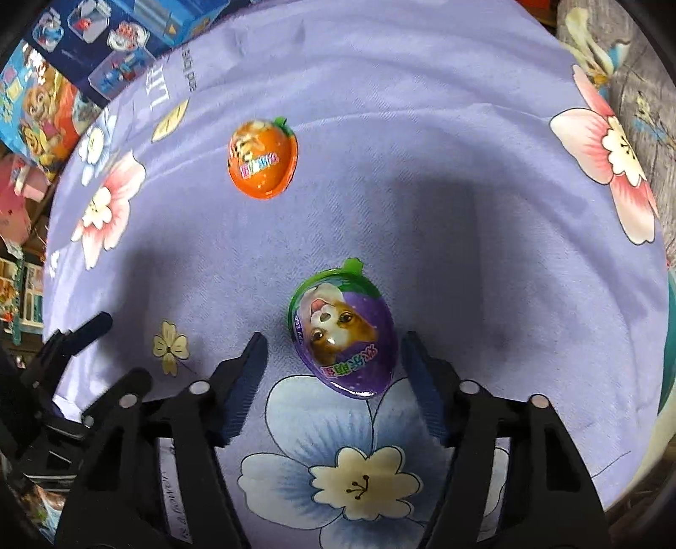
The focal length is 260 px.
Between the spot at (347,118) and the spot at (419,270), the one that comes first in depth is the spot at (419,270).
The spot at (280,197) sits 15.8 centimeters from the camera.
The distance of the spot at (347,118) from the spot at (145,192) is about 20.0 centimeters.
The distance of the spot at (419,270) from the spot at (340,94) is about 14.3 centimeters.
As for the spot at (340,94) and the spot at (515,343), the farther away is the spot at (340,94).
